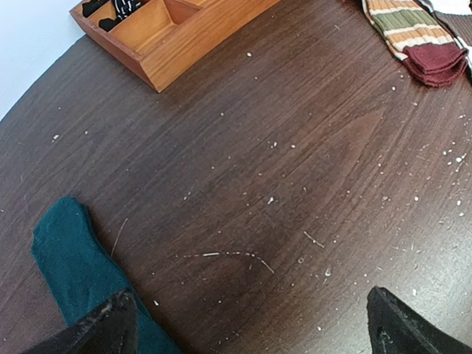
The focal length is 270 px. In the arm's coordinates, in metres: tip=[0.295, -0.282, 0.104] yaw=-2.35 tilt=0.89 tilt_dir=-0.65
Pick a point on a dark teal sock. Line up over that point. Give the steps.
Dark teal sock: at (81, 275)
Going straight down, the gripper lands at: (273, 298)
Offset right in the picture ≈ -0.163 m
Offset up in the picture ≈ 0.005 m
Picture right, in the arm's axes = (cos(yaw), sin(yaw)) = (cos(-2.35), sin(-2.35)) = (-0.703, -0.711)
Picture up, in the arm's axes = (-sin(yaw), cos(yaw)) = (0.711, -0.703)
Move = offset right · picture right + offset up · picture up = -0.163 · (-0.703, -0.711) + 0.005 · (0.711, -0.703) = (0.118, 0.112) m
Goal = tip + move = (0.295, -0.282) + (0.118, 0.112) = (0.413, -0.170) m
Length of the move = √(0.118² + 0.112²) = 0.163 m
Already lined up (within 0.02 m)? 0.163 ≥ 0.02, so no
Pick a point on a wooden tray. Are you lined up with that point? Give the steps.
Wooden tray: at (196, 6)
Going straight down, the gripper lands at: (273, 298)
Offset right in the picture ≈ -0.064 m
Offset up in the picture ≈ 0.266 m
Picture right, in the arm's axes = (cos(yaw), sin(yaw)) = (cos(-2.35), sin(-2.35)) = (-0.703, -0.711)
Picture up, in the arm's axes = (-sin(yaw), cos(yaw)) = (0.711, -0.703)
Move = offset right · picture right + offset up · picture up = -0.064 · (-0.703, -0.711) + 0.266 · (0.711, -0.703) = (0.234, -0.141) m
Goal = tip + move = (0.295, -0.282) + (0.234, -0.141) = (0.529, -0.423) m
Length of the move = √(0.234² + (-0.141)²) = 0.273 m
Lined up (within 0.02 m)? 0.273 ≥ 0.02, so no
